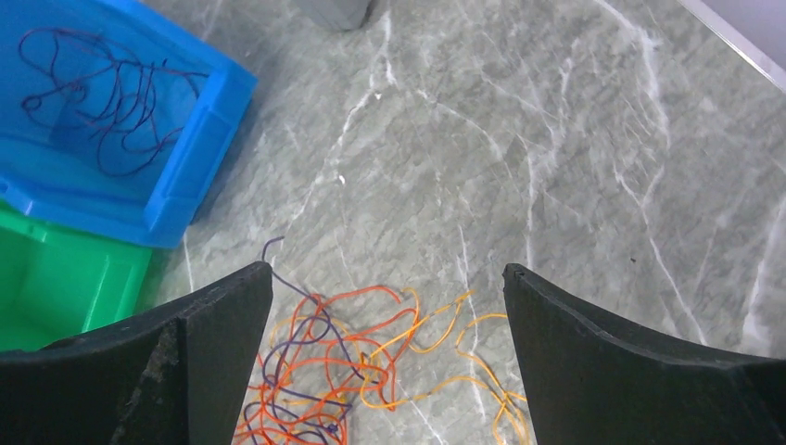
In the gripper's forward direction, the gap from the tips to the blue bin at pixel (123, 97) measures 0.255 m.
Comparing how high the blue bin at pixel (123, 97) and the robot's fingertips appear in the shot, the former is higher.
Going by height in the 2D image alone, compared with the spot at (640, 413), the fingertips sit higher.
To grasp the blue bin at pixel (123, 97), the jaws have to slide left.
